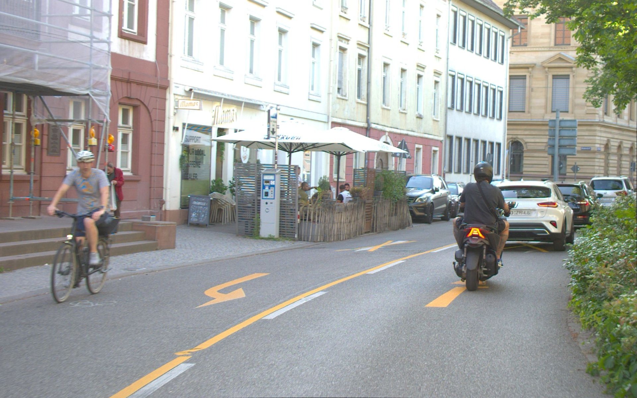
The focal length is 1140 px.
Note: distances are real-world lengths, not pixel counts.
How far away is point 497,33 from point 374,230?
39383 millimetres

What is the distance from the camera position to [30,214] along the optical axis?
22132 mm

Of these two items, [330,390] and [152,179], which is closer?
[330,390]

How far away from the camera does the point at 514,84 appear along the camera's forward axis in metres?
72.4

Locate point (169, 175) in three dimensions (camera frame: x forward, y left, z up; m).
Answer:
(28.81, 3.74, 0.50)

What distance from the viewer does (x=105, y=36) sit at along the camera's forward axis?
2525cm

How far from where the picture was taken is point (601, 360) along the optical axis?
955 centimetres

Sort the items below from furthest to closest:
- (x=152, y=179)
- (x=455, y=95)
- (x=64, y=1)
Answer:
(x=455, y=95), (x=152, y=179), (x=64, y=1)

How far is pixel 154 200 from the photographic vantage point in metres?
28.2

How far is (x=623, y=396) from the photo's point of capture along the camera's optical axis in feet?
25.9

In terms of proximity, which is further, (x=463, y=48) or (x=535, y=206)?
(x=463, y=48)

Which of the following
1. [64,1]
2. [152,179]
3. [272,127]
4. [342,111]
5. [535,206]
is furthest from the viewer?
[342,111]

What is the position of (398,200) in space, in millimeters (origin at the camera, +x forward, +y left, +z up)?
(33991, -2459, -162)

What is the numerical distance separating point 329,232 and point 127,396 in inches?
780

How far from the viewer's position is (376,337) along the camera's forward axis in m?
10.9

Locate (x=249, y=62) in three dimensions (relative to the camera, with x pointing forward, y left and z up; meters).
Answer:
(34.12, 2.02, 3.94)

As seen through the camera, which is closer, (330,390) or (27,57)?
(330,390)

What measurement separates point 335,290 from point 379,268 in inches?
153

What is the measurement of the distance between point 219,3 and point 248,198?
21.2 ft

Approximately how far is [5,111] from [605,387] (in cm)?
1528

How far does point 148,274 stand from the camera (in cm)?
1801

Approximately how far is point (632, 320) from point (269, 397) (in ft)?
8.89

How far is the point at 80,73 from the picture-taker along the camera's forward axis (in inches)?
787
